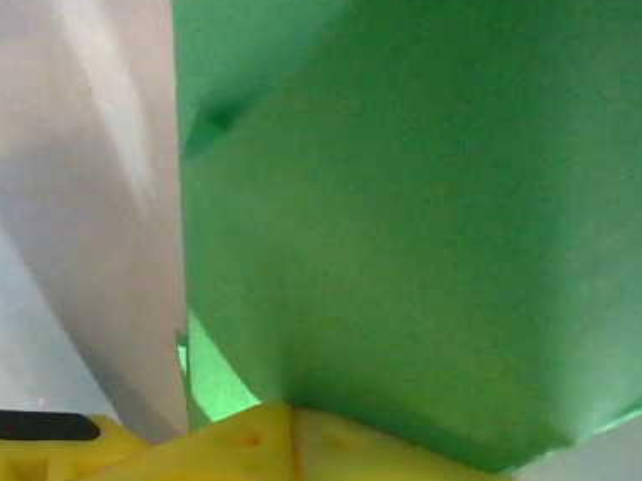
Q: How much distance separates the camera from the paper at 481,127, in m?
A: 0.056
Q: How much distance separates the camera from point 221,381, in m?
A: 0.103
Q: How much distance separates the camera from point 256,207, in m?
A: 0.080
Q: How much distance separates the camera from point 94,288, in m?
A: 0.127
Q: How much distance separates the camera from point 525,439, in m?
A: 0.068
Q: How much distance separates the camera from point 409,371, in m?
A: 0.075
Q: What distance is point 77,109 from the camera at, in m?
A: 0.103
